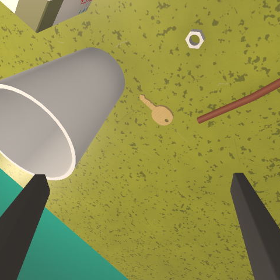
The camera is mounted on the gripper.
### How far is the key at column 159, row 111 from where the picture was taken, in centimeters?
Roughly 27.1 centimeters from the viewpoint.

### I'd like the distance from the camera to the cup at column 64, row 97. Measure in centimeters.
19.0 centimeters.

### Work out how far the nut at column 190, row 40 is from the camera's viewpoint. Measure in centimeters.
Around 21.6 centimeters.

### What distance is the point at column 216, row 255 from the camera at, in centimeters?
Roughly 38.4 centimeters.

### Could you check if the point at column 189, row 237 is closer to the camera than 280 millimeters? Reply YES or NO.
NO

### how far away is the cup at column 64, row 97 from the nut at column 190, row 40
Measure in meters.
Somewhere around 0.107 meters.

